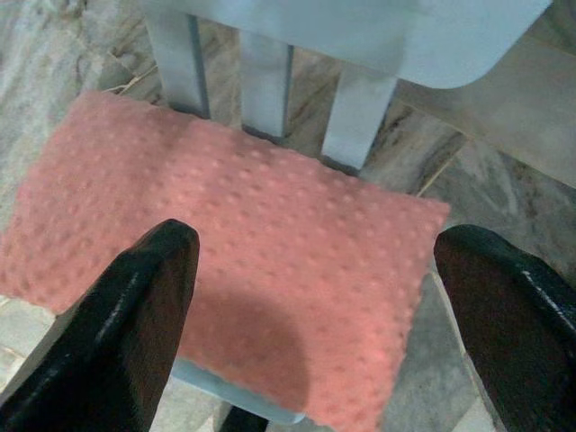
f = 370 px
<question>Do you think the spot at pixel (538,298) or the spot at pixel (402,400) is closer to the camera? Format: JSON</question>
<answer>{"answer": "spot at pixel (538,298)"}</answer>
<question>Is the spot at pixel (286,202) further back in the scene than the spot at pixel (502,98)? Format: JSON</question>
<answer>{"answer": false}</answer>
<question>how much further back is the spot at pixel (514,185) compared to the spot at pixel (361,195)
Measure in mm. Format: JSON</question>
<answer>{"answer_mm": 389}</answer>
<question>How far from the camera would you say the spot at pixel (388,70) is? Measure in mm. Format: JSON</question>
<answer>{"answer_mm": 261}</answer>
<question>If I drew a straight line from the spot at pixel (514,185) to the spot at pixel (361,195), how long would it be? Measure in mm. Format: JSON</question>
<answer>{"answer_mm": 550}</answer>
